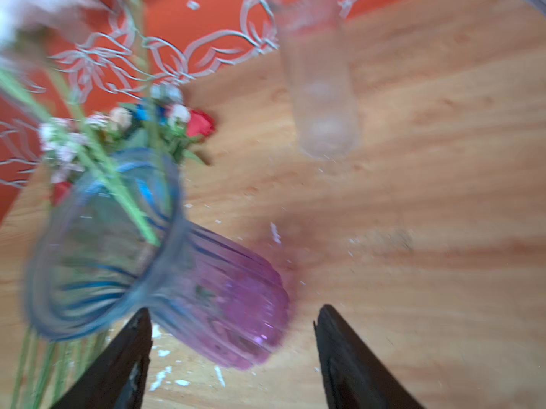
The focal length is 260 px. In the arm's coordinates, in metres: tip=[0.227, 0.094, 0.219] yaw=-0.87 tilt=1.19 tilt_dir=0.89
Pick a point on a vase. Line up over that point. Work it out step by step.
Vase: at (212, 293)
Spot straight below the gripper: (327, 362)
Error right in the picture: about -0.051 m
Error up in the picture: about 0.031 m
Picture right, in the arm's axes = (cos(yaw), sin(yaw)) = (cos(-0.87), sin(-0.87)) = (0.645, -0.764)
Picture up, in the arm's axes = (-sin(yaw), cos(yaw)) = (0.764, 0.645)
Move = error right * picture right + error up * picture up = -0.051 * (0.645, -0.764) + 0.031 * (0.764, 0.645) = (-0.009, 0.059) m
Goal = tip + move = (0.227, 0.094) + (-0.009, 0.059) = (0.218, 0.153) m
Distance to move = sqrt((-0.009)^2 + 0.059^2) = 0.060 m
Lined up before the move (within 0.02 m)? 0.060 >= 0.02, so no
